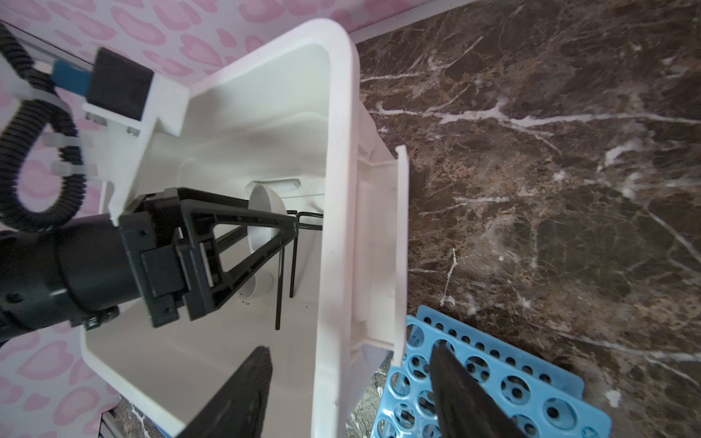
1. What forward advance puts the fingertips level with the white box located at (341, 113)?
Something like 6.7 centimeters.
